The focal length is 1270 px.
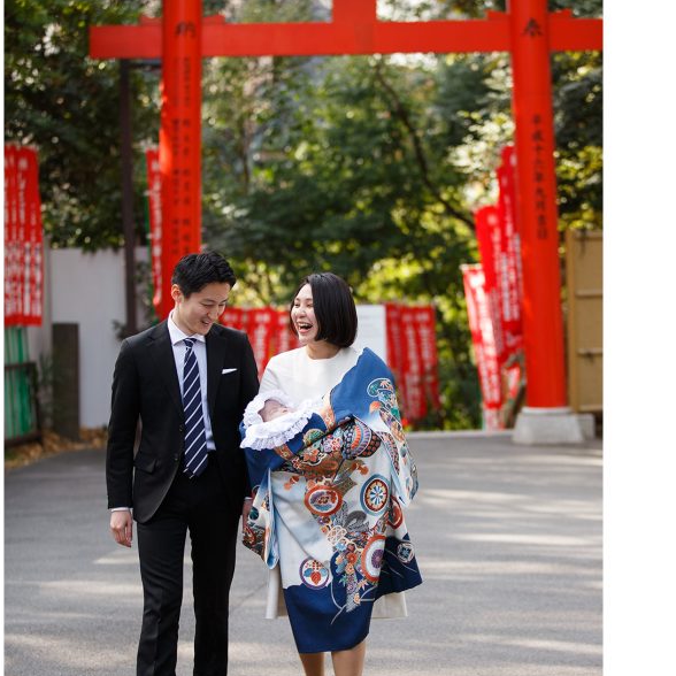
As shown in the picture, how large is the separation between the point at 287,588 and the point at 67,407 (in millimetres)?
9759

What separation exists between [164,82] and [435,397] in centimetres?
667

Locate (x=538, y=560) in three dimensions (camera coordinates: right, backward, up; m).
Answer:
(1.20, -7.64, -1.33)

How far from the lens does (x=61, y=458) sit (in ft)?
41.8

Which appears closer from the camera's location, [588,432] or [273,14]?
[588,432]

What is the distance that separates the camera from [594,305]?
14.6 metres

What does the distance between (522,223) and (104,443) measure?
5.06 metres

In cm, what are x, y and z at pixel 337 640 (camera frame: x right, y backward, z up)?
(0, -428, -102)

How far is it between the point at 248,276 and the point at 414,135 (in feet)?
11.6

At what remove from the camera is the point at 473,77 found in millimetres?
18449

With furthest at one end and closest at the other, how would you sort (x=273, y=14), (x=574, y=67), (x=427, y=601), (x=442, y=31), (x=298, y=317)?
1. (x=273, y=14)
2. (x=574, y=67)
3. (x=442, y=31)
4. (x=427, y=601)
5. (x=298, y=317)

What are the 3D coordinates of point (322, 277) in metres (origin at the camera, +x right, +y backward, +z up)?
(-0.05, -4.38, 0.21)

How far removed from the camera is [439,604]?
6.57 m

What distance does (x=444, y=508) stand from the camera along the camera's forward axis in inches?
375

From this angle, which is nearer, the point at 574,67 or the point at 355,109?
the point at 574,67

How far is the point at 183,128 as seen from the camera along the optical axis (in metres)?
12.3

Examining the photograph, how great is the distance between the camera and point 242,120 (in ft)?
63.8

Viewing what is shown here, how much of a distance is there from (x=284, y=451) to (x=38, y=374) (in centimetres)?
983

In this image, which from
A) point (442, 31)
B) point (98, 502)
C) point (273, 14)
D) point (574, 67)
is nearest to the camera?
point (98, 502)

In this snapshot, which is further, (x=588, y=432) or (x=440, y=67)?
(x=440, y=67)

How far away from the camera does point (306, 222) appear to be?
19.0 meters

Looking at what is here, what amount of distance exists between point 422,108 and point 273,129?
2326 millimetres

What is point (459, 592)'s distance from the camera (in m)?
6.82
